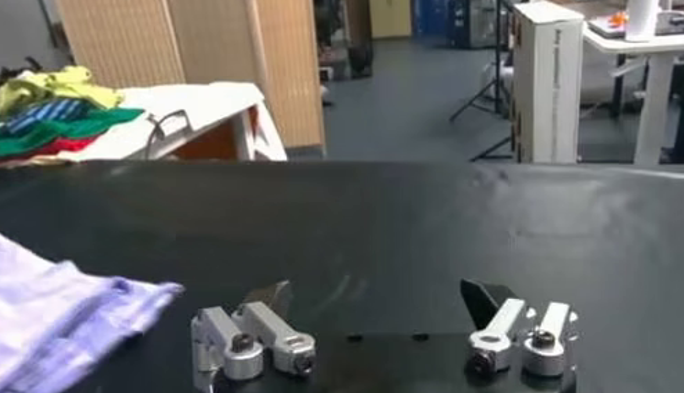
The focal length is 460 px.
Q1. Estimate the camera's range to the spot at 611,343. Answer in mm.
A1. 290 mm

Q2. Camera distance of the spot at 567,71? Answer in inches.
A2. 43.6 in

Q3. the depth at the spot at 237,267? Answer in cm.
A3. 43.2 cm

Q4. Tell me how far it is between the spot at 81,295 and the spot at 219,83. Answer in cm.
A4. 101.2 cm

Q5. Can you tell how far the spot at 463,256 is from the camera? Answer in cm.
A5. 39.7 cm

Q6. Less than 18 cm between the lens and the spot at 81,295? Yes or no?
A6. no

